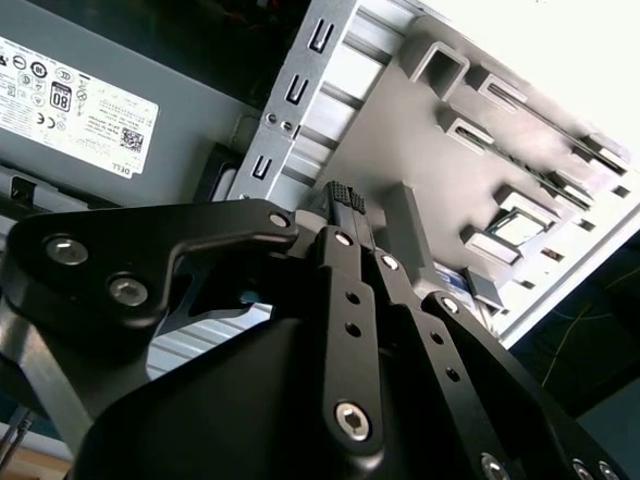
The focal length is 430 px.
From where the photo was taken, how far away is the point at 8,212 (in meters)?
0.21

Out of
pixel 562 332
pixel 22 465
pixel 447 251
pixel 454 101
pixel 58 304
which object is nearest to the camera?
pixel 58 304

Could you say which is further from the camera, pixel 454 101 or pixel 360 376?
pixel 454 101

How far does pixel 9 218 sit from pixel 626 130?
43.7 cm

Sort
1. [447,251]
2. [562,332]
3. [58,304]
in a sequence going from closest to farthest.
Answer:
1. [58,304]
2. [447,251]
3. [562,332]

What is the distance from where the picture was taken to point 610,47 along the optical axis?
318 mm

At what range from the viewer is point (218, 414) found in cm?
6.3

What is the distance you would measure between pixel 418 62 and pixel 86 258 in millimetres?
271

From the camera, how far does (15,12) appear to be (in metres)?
0.17

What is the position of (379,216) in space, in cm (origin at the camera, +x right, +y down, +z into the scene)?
(5.4, -2.2, 39.4)

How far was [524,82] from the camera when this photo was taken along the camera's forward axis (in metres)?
0.33

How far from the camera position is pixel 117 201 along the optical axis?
0.22 m

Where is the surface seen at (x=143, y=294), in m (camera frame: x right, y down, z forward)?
(-0.031, 0.009, 0.074)

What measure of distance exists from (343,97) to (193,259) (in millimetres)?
281

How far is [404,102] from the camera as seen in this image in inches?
13.35

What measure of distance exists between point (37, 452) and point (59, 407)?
1.14 m

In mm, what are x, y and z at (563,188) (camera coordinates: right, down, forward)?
(198, -42, 350)

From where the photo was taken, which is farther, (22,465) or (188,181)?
(22,465)

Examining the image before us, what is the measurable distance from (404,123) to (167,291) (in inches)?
12.00

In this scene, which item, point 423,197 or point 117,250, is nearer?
point 117,250

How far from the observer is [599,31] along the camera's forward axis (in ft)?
1.02

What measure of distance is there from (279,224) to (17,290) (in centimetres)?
6.3

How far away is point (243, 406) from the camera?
2.59 inches
